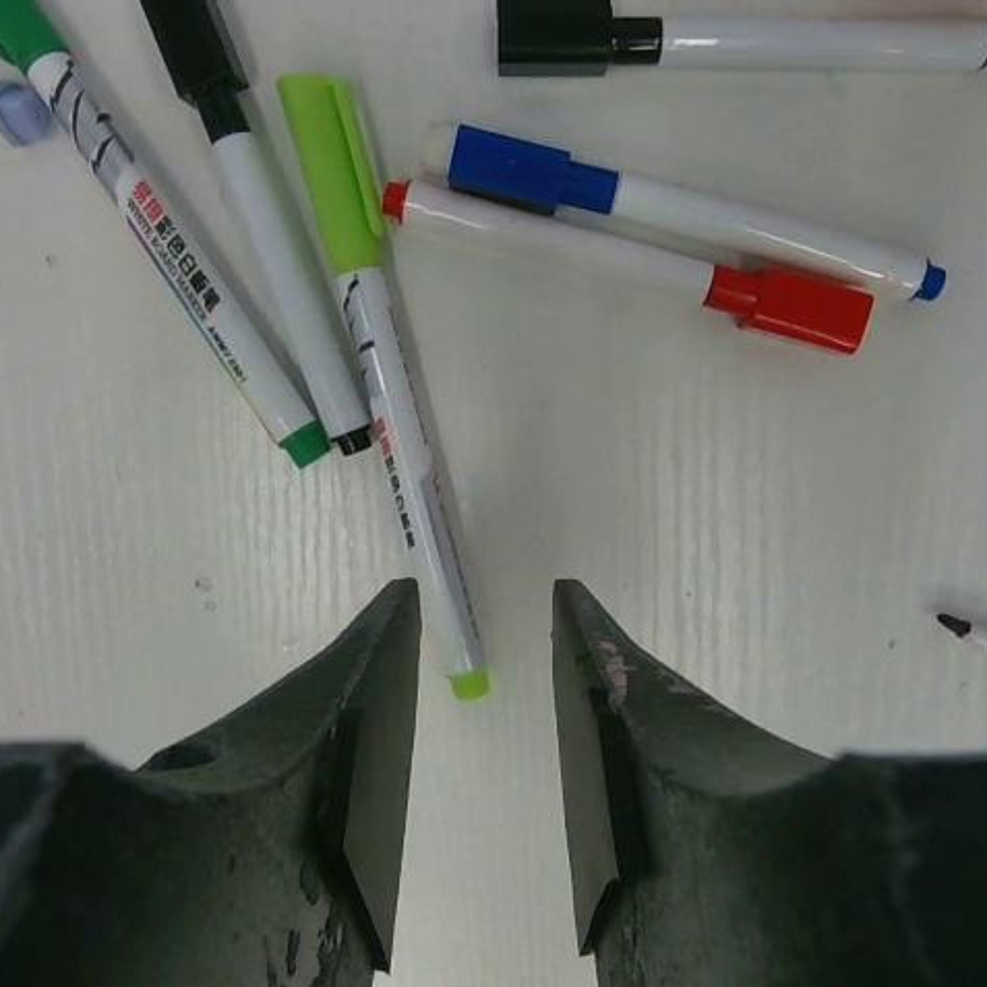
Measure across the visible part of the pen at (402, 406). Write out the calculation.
Real span: about 13.8 cm
Edge pixels: (311, 75), (482, 695)
Span in pixels = sqrt((482 - 311)^2 + (695 - 75)^2) = 643 px
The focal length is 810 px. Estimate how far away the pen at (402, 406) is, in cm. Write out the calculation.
Distance = focal length * real span / span in pixels = 810 * 13.8 / 643 = 17.4 cm
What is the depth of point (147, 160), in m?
0.17
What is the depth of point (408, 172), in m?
0.17
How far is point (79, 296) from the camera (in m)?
0.18
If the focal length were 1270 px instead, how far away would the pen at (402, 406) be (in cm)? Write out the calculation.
Distance = focal length * real span / span in pixels = 1270 * 13.8 / 643 = 27.3 cm
